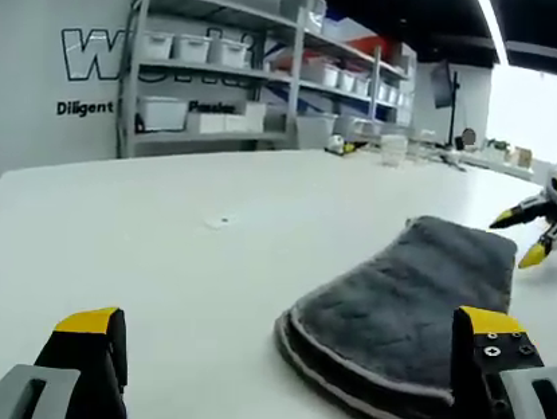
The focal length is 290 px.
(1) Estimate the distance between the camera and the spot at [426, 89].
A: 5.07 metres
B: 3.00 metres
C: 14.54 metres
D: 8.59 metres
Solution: A
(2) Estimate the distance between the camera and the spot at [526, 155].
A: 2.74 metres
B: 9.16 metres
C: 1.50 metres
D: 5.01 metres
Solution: A
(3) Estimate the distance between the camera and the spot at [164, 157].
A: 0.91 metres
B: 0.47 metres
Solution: A
